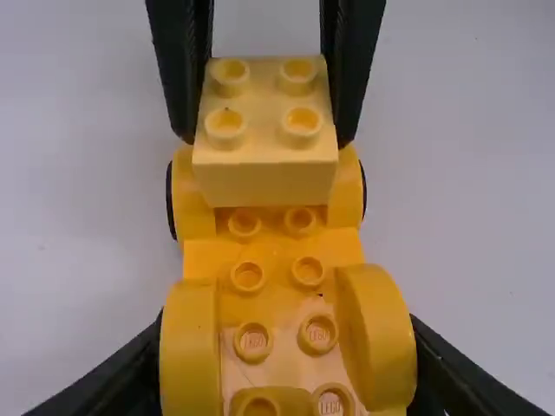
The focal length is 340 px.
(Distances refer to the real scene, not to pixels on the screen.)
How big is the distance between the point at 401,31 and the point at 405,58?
2.5 cm

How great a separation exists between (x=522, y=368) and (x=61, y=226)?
0.519 ft

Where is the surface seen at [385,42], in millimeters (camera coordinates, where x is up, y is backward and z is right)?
(95, -189, 57)

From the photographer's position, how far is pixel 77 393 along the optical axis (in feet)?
0.183

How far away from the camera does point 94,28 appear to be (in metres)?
0.172

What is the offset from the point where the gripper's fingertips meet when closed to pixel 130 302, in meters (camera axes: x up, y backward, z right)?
(0.006, -0.010, -0.048)

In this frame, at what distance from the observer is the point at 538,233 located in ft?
0.436

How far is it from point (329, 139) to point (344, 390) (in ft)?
0.182

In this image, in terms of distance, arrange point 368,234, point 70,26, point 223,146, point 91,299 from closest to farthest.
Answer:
point 223,146, point 91,299, point 368,234, point 70,26

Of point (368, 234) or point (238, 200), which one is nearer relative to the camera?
point (238, 200)

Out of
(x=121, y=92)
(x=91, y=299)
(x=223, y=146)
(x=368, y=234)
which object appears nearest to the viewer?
(x=223, y=146)

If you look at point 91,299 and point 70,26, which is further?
point 70,26

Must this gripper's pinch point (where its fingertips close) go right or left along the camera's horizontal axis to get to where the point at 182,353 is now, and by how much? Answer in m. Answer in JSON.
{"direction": "left", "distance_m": 0.020}

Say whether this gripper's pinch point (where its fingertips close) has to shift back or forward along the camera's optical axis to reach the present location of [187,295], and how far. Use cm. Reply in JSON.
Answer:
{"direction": "back", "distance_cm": 2.1}

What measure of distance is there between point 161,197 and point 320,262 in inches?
2.74

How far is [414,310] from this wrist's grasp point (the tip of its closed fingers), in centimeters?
4.6

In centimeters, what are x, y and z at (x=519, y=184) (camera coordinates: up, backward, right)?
(1.2, -14.5, 10.1)

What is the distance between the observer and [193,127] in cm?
7.7

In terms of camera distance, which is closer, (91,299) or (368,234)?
(91,299)

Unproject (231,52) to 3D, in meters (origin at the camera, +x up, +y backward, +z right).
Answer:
(0.081, -0.172, -0.027)

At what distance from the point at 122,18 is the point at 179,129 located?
14.5cm

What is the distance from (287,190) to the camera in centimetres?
8.3

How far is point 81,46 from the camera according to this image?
0.164 m

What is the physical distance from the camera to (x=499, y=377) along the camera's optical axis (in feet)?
0.341

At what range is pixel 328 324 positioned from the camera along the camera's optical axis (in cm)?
7.9

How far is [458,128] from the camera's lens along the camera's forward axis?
0.159 metres

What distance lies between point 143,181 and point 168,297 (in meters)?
0.068
